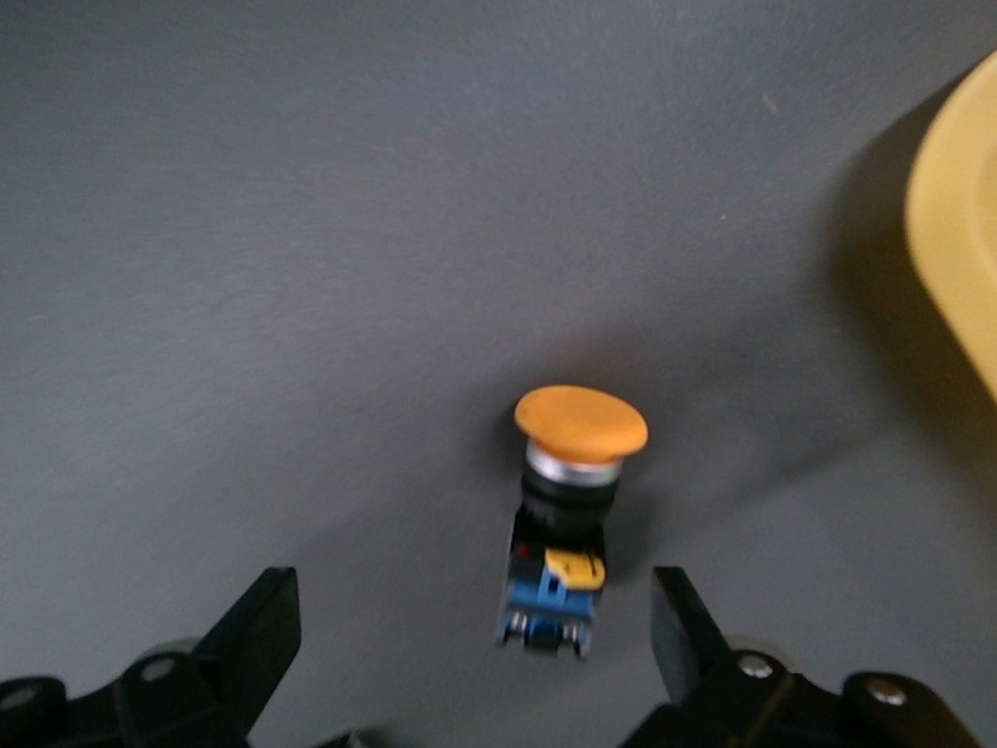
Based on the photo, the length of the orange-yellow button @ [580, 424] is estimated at 38 mm.
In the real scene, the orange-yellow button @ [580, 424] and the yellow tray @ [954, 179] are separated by 105 mm, point to point.
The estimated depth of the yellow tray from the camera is 135 mm.
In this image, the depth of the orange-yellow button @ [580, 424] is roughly 169 mm.
